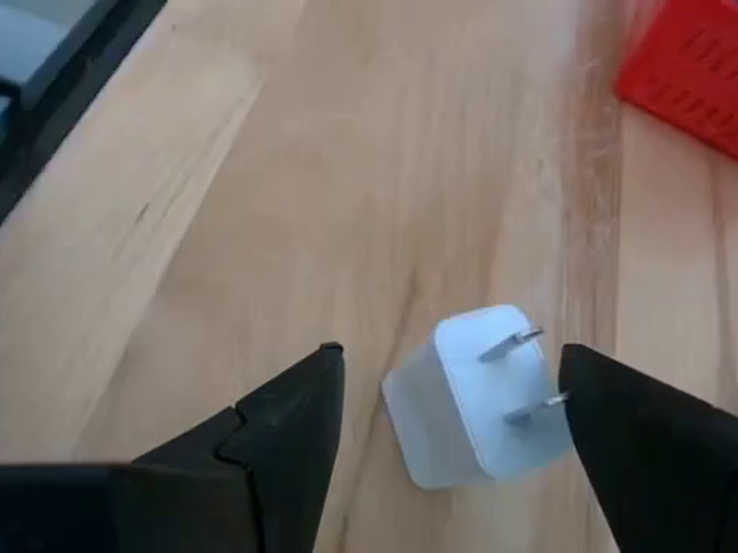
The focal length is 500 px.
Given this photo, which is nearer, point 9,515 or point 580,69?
point 9,515

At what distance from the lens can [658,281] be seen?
0.169m

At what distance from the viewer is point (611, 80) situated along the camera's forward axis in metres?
0.208

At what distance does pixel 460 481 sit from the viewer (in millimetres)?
102

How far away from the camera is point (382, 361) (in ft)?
0.461

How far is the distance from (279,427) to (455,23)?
0.627 feet

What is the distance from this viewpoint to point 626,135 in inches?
7.71

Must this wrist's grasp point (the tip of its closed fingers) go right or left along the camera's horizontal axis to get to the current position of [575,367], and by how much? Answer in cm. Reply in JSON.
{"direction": "right", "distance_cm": 2.2}

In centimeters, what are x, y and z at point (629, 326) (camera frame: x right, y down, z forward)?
(8.7, 1.7, 15.9)

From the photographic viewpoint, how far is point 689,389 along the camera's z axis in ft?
0.504

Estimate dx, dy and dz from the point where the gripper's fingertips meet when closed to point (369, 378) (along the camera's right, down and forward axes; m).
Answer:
(-0.018, 0.009, 0.030)

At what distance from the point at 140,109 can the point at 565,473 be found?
0.552 feet

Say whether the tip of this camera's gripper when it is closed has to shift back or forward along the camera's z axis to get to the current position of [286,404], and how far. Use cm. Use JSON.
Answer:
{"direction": "back", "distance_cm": 3.3}

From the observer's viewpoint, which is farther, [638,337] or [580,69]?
[580,69]

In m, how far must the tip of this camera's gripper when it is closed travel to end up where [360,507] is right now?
0.047

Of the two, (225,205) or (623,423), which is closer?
(623,423)

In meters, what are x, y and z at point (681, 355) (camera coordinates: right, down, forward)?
(0.105, 0.026, 0.158)

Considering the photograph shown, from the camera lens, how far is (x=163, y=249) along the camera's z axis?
14.3 cm

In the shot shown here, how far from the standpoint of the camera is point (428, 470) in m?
0.116

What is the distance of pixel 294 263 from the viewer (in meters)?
0.148

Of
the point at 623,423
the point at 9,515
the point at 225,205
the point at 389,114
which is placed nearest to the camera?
the point at 9,515

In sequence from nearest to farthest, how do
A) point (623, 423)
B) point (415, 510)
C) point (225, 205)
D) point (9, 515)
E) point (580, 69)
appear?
point (9, 515) < point (623, 423) < point (415, 510) < point (225, 205) < point (580, 69)

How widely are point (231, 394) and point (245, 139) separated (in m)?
0.081

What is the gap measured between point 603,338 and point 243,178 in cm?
12.5

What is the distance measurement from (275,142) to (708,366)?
16.2 centimetres

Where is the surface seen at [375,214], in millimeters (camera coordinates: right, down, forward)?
(3, -20, 160)

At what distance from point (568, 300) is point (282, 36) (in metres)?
0.138
